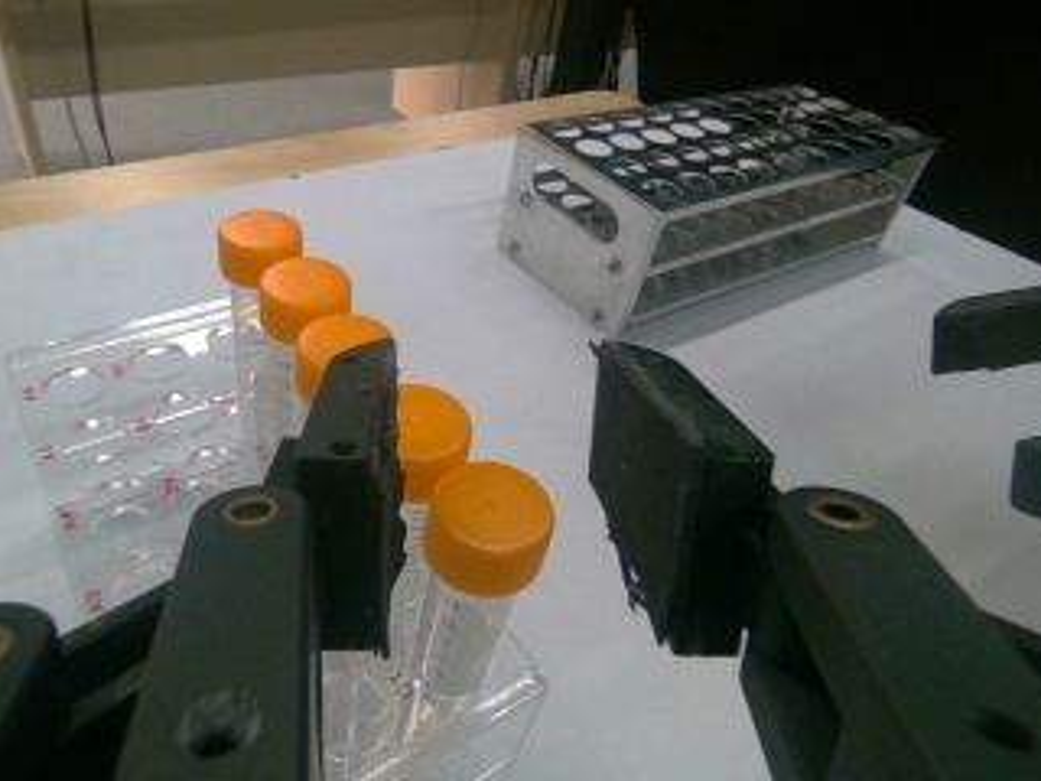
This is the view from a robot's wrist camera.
How long is the perforated metal rack near <678, 200> in actual size (millimetres)?
=> 261 mm.
I'm curious how wide the orange cap near <489, 515> is. [millimetres]
=> 19 mm.
